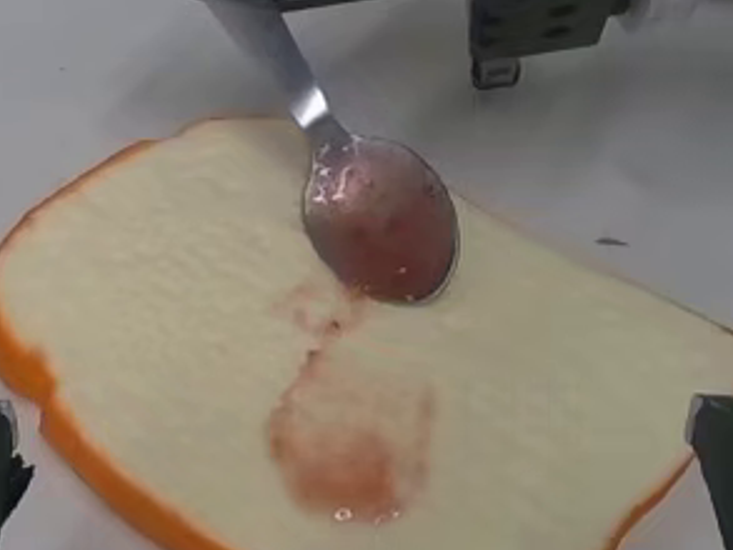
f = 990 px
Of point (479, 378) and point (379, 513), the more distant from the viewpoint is point (479, 378).
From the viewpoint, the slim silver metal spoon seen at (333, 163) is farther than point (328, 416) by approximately 1.2 in.
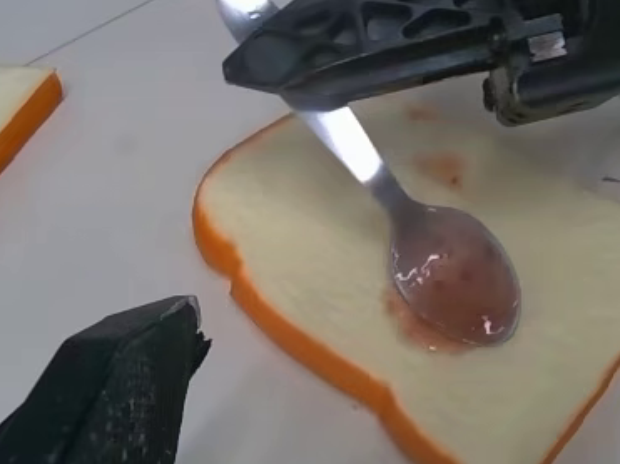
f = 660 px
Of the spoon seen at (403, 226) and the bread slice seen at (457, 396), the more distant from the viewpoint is the spoon.
